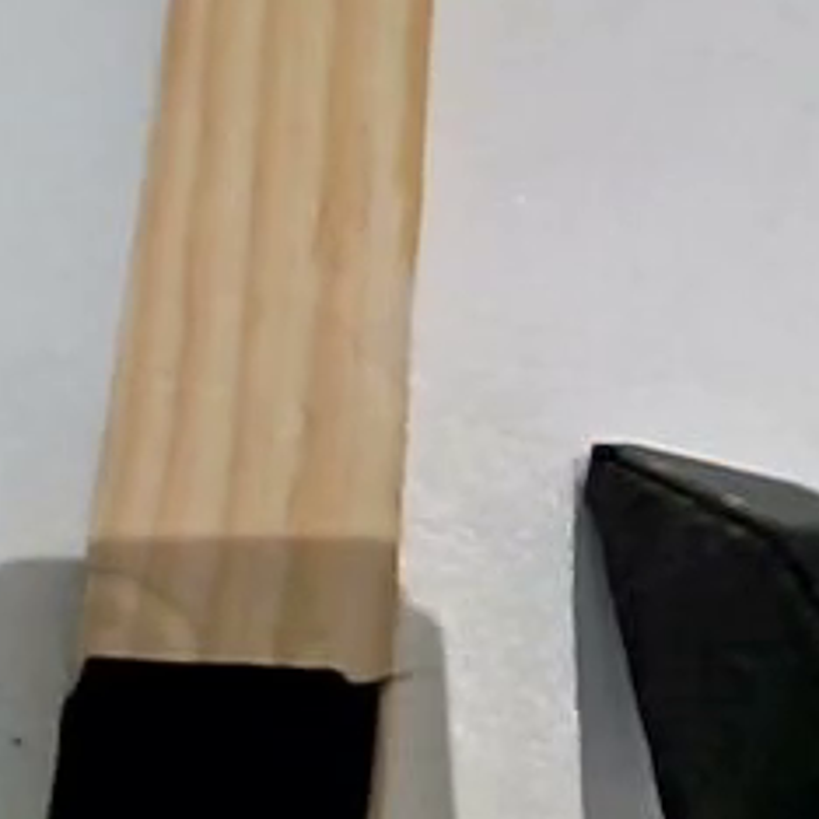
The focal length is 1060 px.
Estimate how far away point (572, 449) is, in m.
0.10
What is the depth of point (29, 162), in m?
0.12
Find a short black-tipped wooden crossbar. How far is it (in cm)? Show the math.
Pixel: (274, 103)
Opposite edges: (139, 227), (414, 259)
Apparent span = sqrt((414 - 139)**2 + (259 - 227)**2) = 277 px
Actual span ~ 2.5 cm
Depth = focal length * actual span / apparent span = 1060 * 2.5 / 277 = 9.6 cm
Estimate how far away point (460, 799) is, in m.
0.10
